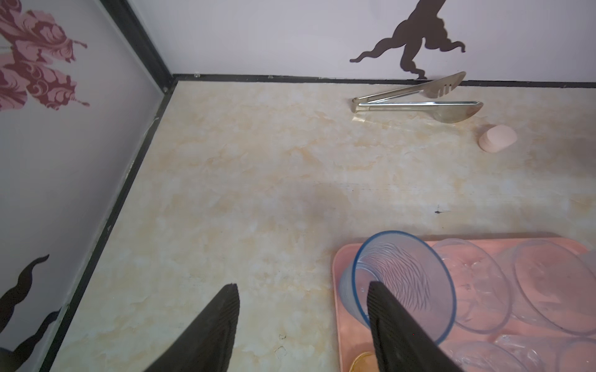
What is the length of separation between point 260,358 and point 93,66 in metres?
0.520

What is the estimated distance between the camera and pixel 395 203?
352mm

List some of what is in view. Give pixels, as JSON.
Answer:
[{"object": "blue glass", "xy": [403, 280]}]

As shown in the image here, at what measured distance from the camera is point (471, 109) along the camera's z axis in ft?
1.295

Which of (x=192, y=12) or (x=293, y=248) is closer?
(x=293, y=248)

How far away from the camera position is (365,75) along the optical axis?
51.7 centimetres

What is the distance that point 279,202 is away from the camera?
35.6 centimetres

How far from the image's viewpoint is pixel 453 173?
1.236ft

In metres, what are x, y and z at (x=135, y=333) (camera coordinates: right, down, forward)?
(-0.220, 0.193, 0.274)

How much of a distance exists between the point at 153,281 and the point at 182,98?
0.357 meters

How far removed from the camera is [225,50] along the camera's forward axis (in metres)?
0.481

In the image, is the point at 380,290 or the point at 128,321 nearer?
the point at 380,290

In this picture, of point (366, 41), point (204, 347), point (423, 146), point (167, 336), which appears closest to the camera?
point (204, 347)

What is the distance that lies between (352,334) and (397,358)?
0.796 feet

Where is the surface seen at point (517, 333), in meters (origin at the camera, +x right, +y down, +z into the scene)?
(0.279, 0.189, 0.268)

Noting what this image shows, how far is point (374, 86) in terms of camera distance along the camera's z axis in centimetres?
48.2

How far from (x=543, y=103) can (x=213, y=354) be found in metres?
0.707

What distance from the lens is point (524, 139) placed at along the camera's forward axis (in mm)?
409
